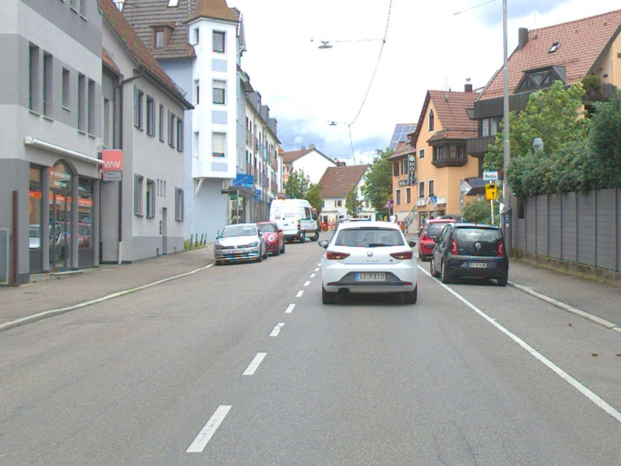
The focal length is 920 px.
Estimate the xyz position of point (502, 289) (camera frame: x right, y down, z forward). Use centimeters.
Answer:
(435, 124, 2079)

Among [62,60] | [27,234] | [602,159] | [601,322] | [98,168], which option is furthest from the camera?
[98,168]

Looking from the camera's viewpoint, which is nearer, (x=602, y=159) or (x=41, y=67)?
(x=602, y=159)

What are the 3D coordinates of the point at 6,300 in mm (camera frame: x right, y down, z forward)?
(-6223, 1305, 19859)

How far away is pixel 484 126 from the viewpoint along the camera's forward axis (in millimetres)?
69109

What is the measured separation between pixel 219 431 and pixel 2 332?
869cm

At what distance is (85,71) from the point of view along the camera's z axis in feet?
94.5

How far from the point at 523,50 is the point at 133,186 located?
44.3 meters

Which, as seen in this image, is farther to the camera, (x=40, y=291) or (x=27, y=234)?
(x=27, y=234)

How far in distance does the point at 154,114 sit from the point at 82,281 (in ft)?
46.1

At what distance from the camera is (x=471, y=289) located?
822 inches

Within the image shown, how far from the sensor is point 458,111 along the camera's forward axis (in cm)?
7710

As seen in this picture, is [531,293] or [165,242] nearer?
[531,293]

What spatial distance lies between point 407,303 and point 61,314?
6.32 meters

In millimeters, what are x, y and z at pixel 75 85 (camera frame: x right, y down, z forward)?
(-6783, -4110, 27777)

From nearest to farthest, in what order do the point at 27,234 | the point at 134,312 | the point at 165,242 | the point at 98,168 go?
1. the point at 134,312
2. the point at 27,234
3. the point at 98,168
4. the point at 165,242

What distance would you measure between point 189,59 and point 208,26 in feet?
7.90

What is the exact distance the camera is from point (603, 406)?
304 inches

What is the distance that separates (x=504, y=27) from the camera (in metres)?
33.6

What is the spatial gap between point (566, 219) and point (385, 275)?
11.4m

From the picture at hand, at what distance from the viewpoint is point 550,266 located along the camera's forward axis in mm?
27123

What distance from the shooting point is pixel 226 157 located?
58198 mm

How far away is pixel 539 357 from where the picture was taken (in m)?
10.4
